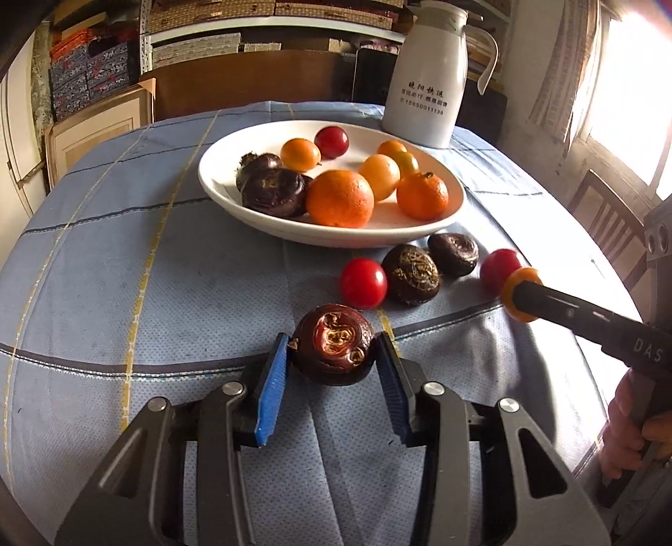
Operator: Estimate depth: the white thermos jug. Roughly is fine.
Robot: 34 centimetres
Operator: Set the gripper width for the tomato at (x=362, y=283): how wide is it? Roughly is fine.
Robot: 3 centimetres
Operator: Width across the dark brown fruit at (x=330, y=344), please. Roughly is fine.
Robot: 4 centimetres
